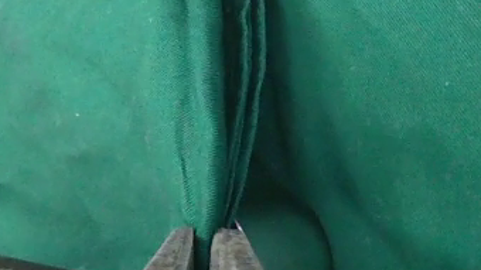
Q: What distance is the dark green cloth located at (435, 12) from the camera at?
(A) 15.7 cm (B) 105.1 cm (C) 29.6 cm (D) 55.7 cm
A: (A) 15.7 cm
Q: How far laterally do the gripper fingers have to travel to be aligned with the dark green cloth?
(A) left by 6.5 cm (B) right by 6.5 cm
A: (B) right by 6.5 cm
